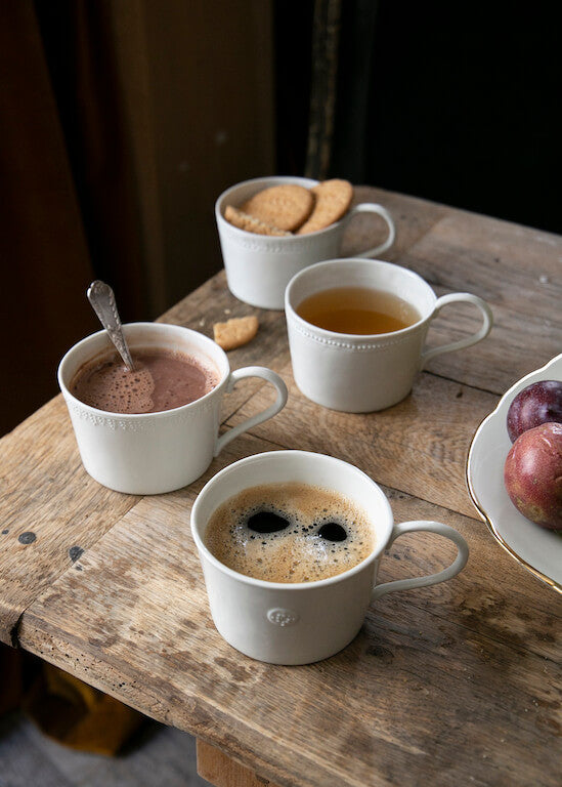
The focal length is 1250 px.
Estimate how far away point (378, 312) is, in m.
0.772
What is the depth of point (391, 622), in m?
0.614
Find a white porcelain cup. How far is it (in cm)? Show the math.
Position in the image: (304, 603)
Endpoints: (212, 613), (447, 525)
Size in pixels = sqrt((447 - 212)^2 + (613 - 525)^2) = 251 px
Physical size ≈ 11.8 cm
Distance = focal length * physical size / size in pixels = 1250 * 11.8 / 251 = 58.8 cm
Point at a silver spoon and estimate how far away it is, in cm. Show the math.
Position in the image: (110, 318)
Endpoints: (94, 282), (131, 371)
Size in pixels = sqrt((131 - 94)^2 + (371 - 282)^2) = 96 px
Physical size ≈ 5.3 cm
Distance = focal length * physical size / size in pixels = 1250 * 5.3 / 96 = 69.0 cm
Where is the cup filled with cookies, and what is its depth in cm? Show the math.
Position in the image: (285, 232)
Endpoints: (223, 256), (381, 205)
Size in pixels = sqrt((381 - 223)^2 + (256 - 205)^2) = 166 px
Physical size ≈ 11.0 cm
Distance = focal length * physical size / size in pixels = 1250 * 11.0 / 166 = 82.8 cm
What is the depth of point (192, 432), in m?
0.661
